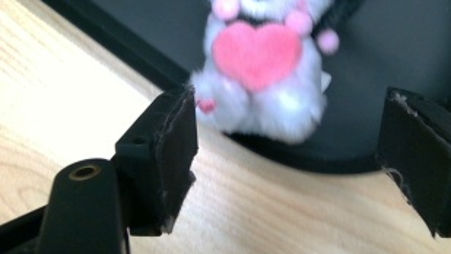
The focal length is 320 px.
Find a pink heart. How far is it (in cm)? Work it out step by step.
Position in the image: (257, 53)
Edge pixels: (223, 29), (290, 72)
Apparent size = √((290 − 223)² + (72 − 29)²) = 80 px
Real size ≈ 2.8 cm
Distance = focal length × real size / apparent size = 320 × 2.8 / 80 = 11.2 cm
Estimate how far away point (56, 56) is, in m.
0.165
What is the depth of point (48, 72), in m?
0.165
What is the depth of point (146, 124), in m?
0.077
